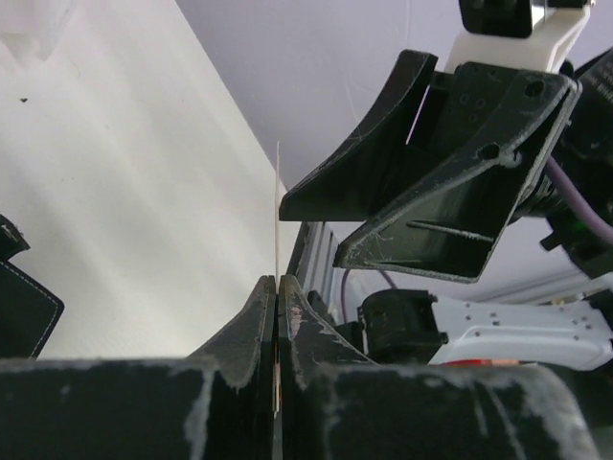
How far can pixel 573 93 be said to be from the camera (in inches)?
7.25

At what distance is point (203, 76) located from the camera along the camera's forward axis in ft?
1.710

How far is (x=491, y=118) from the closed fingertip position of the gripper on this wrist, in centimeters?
12.4

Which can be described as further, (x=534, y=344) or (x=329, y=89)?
(x=329, y=89)

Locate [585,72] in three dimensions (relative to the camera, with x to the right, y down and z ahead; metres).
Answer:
(0.162, -0.092, 0.249)

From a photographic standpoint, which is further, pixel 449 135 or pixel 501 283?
pixel 501 283

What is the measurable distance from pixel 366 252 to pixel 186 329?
20.3 centimetres

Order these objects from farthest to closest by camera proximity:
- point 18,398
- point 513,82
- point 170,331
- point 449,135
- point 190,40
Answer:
1. point 190,40
2. point 170,331
3. point 449,135
4. point 513,82
5. point 18,398

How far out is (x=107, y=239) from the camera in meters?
0.286

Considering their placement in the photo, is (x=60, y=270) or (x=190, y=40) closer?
(x=60, y=270)

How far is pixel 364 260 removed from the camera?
184 mm

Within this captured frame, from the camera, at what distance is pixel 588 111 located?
0.243 metres

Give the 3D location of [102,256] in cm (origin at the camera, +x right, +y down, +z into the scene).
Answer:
(-14.1, 1.8, 27.7)

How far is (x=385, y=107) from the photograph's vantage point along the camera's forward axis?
22.9 cm

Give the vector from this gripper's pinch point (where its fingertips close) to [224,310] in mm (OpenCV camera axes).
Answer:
(-67, 56, 236)

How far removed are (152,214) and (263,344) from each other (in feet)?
0.934

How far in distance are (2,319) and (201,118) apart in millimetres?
339

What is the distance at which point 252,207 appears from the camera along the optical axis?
517 mm

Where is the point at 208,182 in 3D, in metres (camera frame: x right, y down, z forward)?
(-0.106, -0.051, 0.440)

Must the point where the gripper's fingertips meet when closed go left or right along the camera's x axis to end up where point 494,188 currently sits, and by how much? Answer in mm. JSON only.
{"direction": "right", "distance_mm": 99}

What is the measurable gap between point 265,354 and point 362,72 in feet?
1.991

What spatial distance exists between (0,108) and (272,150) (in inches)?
17.80

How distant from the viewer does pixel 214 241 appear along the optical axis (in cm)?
41.0

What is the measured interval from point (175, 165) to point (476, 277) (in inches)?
11.67

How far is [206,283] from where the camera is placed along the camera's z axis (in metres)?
0.375

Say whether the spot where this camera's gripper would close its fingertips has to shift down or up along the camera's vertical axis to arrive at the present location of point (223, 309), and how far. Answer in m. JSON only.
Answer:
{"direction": "down", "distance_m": 0.055}

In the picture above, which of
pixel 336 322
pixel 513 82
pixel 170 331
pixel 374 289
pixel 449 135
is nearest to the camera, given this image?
pixel 513 82
